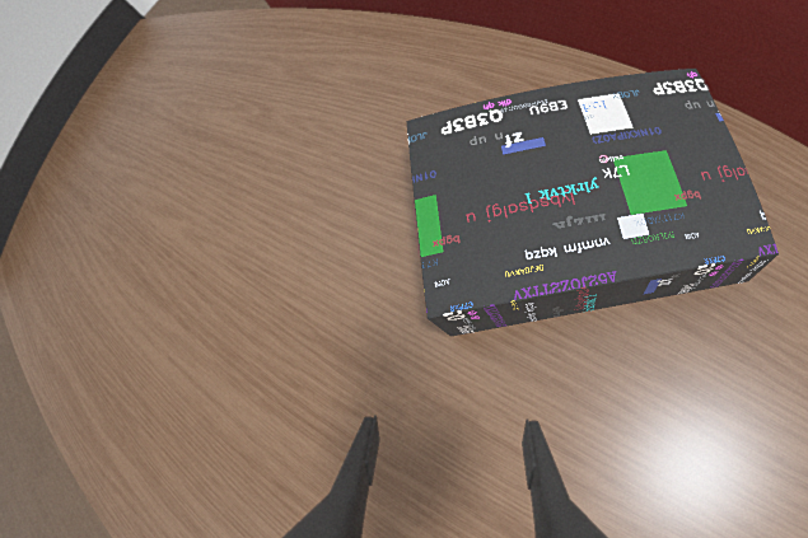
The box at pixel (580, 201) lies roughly 8.7 in from the fingertips.
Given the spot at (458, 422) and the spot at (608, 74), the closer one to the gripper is the spot at (458, 422).
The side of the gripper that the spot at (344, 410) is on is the left.
